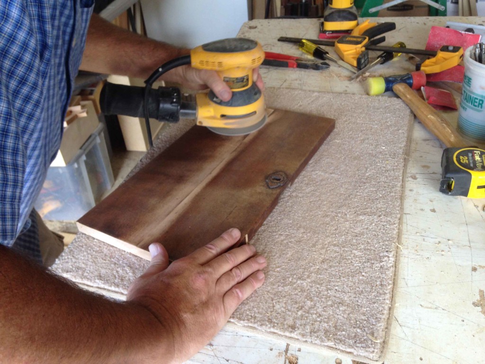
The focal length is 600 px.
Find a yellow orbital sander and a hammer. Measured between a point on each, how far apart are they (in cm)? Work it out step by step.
Yellow orbital sander: pixel (205, 103), depth: about 96.7 cm
Hammer: pixel (417, 104), depth: about 102.8 cm
Difference in the image plane: about 36.1 cm
Depth difference = 102.8 - 96.7 = 6.1 cm
Distance = sqrt(difference in the image plane^2 + depth difference^2) = sqrt(36.1^2 + 6.1^2) = 36.6 cm
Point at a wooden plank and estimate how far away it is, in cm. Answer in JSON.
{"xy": [206, 185], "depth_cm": 87.6}
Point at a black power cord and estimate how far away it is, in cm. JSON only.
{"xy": [152, 81], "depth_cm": 96.0}
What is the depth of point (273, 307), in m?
0.75
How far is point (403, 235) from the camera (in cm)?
82.4
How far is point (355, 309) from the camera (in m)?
0.74
